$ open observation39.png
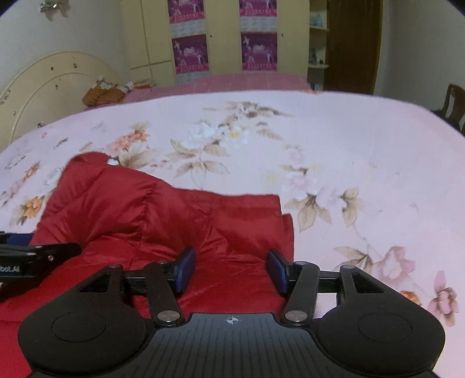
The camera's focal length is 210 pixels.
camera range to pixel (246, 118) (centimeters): 39.7
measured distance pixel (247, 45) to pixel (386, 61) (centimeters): 198.0
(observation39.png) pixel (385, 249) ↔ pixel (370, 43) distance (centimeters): 322.6
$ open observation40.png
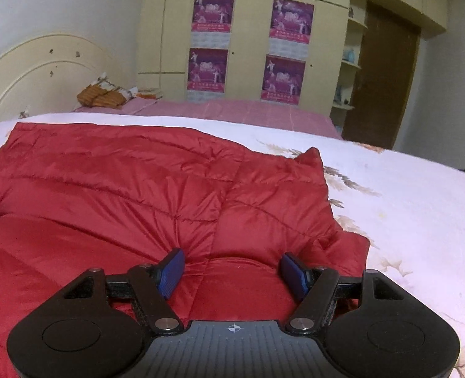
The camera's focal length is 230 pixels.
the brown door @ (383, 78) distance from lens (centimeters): 212.2
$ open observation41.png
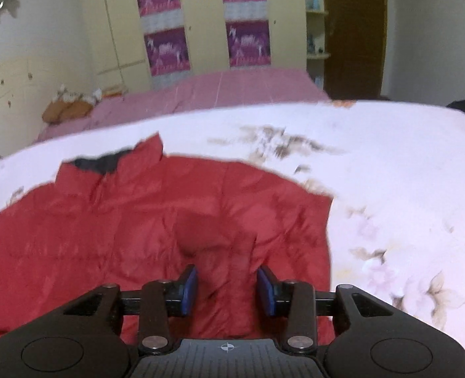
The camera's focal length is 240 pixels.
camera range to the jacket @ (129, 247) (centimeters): 22.4
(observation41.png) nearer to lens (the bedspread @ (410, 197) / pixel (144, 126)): bedspread @ (410, 197)
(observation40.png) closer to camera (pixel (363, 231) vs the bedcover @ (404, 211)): pixel (363, 231)
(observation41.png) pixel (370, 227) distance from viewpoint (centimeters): 22.0
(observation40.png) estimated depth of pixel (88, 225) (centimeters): 12.8
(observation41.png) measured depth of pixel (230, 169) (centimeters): 31.7
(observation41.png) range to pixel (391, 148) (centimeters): 33.5
